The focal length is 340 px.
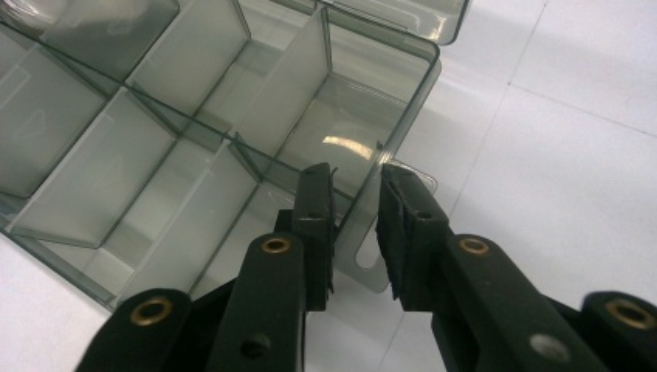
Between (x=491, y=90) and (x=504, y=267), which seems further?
(x=491, y=90)

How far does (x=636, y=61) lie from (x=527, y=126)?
0.203ft

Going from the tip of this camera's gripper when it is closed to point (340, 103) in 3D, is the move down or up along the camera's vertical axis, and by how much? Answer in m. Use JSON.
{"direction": "up", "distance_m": 0.046}

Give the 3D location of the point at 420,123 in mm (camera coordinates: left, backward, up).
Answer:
(-43, -154, 29)

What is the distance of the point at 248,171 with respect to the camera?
13.4 cm

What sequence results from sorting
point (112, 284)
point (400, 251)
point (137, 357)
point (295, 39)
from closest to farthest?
point (137, 357), point (400, 251), point (295, 39), point (112, 284)

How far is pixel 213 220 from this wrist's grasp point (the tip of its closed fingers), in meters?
0.06

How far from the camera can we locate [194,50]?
0.477 ft

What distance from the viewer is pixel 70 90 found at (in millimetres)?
153

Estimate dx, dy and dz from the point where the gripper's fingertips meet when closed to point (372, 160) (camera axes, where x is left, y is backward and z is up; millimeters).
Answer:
(-11, -37, 18)

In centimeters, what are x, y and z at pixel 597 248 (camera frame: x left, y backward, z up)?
(-10.6, -13.1, -2.5)

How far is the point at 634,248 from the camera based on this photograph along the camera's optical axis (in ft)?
0.43

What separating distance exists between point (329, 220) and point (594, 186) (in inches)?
4.98

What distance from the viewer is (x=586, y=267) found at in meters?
0.13

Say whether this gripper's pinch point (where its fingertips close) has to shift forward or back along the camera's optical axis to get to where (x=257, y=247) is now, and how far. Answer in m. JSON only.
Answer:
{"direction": "back", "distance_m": 0.044}

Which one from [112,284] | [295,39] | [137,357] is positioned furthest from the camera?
[112,284]

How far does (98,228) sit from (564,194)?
7.75 inches

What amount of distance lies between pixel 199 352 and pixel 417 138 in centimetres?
12.4

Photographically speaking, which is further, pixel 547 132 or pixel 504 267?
pixel 547 132

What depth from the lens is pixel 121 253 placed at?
14.7 centimetres

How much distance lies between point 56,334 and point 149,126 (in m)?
0.10

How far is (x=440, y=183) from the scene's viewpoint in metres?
0.14

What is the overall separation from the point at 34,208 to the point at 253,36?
12.3cm

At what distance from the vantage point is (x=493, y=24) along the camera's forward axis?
168 mm

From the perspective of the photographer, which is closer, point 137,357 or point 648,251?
point 137,357

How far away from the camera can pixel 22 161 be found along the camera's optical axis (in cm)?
14.9

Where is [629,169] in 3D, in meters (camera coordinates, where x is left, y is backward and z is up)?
(-0.126, -0.140, 0.007)
